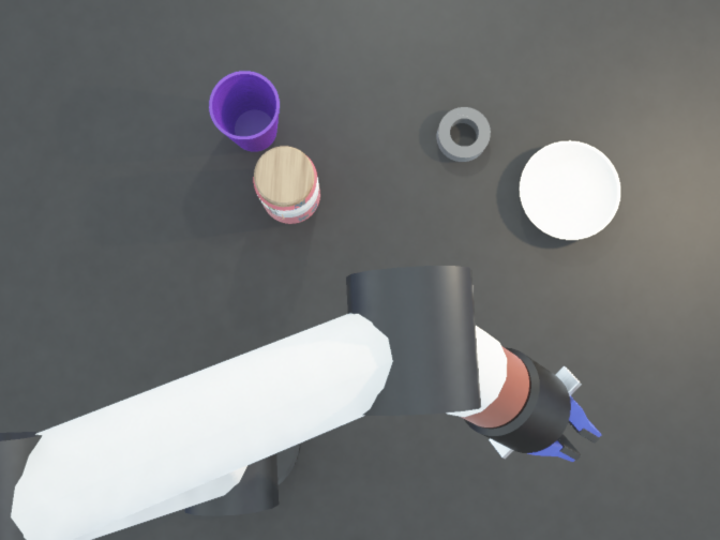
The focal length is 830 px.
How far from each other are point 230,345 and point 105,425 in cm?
43.6

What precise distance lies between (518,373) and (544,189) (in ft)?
1.23

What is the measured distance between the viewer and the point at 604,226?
35.68 inches

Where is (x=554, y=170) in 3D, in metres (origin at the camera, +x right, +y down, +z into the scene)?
(0.217, -0.111, 0.933)

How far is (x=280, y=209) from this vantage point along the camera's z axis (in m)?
0.84

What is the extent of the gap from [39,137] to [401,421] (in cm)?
51.8

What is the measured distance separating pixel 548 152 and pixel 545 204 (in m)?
0.06

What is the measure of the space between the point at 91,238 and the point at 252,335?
212 millimetres

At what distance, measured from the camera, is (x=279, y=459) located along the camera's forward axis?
0.87m

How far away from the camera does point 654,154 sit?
94.0cm

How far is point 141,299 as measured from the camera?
91.7 cm

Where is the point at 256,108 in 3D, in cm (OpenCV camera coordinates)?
(-11.7, -18.2, 93.4)

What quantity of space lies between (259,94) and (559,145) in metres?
0.33

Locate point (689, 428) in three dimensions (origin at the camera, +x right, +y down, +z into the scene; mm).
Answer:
(356, 171, 908)

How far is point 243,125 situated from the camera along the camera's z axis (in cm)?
93.5

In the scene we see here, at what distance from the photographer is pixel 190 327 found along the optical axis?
91.4cm

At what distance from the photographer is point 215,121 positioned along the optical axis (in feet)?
2.77

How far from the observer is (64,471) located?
0.46m
